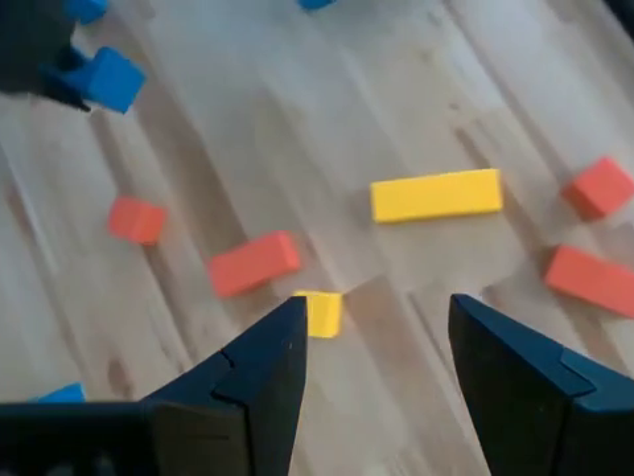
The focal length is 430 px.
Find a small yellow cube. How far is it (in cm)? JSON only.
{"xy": [324, 314], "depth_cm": 29.8}
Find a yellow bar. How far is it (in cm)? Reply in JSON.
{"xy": [436, 197], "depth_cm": 30.7}
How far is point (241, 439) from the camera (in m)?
0.06
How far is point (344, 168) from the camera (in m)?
0.34
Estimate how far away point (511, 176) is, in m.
0.31
